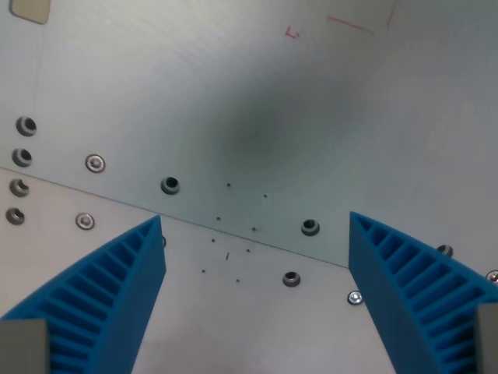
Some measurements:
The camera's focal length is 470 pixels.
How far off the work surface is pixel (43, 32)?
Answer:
Its height is 0.0 cm.
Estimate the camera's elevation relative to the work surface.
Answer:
The camera is at 42.0 cm.
